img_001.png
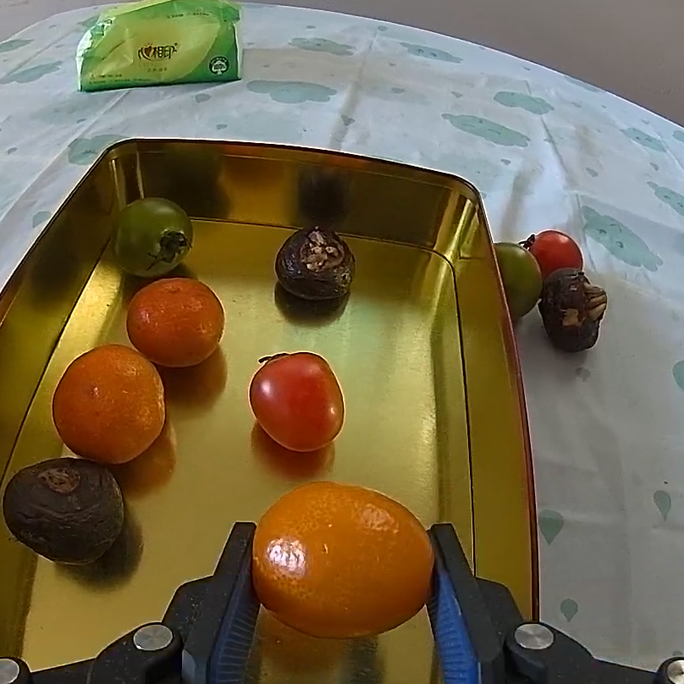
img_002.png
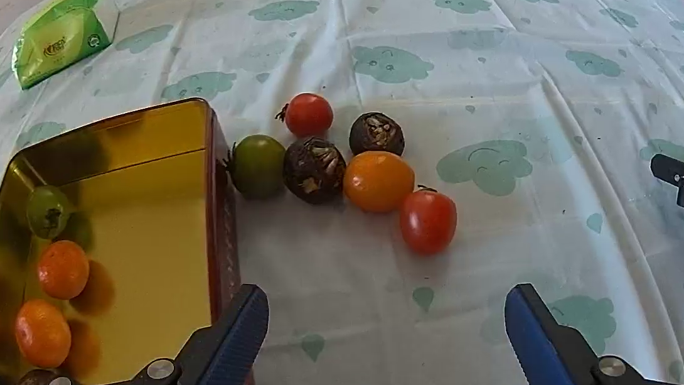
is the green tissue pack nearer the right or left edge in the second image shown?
Left.
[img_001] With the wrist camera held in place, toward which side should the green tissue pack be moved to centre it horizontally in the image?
Right.
